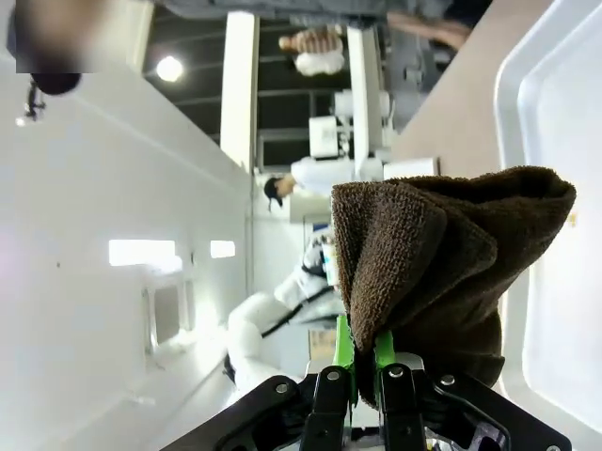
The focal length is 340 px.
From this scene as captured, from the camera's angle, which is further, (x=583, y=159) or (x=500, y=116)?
(x=500, y=116)

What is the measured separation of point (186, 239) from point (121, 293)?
3.951 ft

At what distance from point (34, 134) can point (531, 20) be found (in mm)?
2109

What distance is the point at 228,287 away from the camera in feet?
14.887

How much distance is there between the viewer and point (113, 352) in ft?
6.906

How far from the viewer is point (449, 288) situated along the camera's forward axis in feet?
0.372

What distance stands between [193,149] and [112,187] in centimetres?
148.9

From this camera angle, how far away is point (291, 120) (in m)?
5.406

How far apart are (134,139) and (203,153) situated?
139.4cm

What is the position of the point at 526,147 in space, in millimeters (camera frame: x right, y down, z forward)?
(243, -93, 298)

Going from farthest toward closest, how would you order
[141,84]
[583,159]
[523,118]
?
[141,84]
[523,118]
[583,159]

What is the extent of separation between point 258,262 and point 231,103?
2.553 m

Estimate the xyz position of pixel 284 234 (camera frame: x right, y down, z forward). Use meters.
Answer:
(-0.178, -0.024, 5.285)

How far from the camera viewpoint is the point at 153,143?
2792 millimetres

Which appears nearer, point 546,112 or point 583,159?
point 583,159

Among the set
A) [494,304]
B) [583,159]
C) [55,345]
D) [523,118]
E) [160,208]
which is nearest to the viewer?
[494,304]

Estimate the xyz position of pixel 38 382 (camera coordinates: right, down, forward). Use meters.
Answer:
(-1.410, 0.804, 1.371)

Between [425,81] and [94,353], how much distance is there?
284.2 centimetres

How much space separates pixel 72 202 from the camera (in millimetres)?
1810

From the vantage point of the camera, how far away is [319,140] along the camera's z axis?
16.753 ft

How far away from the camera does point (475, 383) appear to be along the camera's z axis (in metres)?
0.084

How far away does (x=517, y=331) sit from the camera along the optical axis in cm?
30.0

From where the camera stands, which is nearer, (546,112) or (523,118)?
(546,112)
